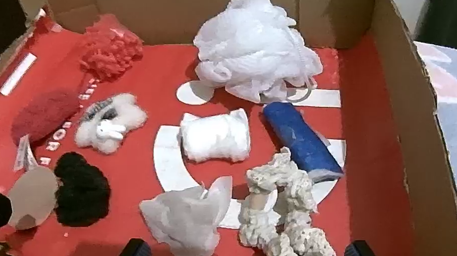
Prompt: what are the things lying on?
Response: a red surface with white printing

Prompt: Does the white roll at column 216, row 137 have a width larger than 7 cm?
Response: no

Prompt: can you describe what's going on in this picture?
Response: a bunch of soft-looking items are spread out in a cardboard box with a red and white printed lining. there are white crumpled and fluffy pieces, a blue roll-shaped thing, a couple of red items and a fuzzy black one. dark tips, probably the gripper's, poke in at the bottom edge.

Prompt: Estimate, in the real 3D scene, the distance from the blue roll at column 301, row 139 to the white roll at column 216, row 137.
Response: 5.4 cm

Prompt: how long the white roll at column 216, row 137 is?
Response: 4.6 cm

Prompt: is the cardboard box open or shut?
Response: it's open, so you can see the stuff inside.

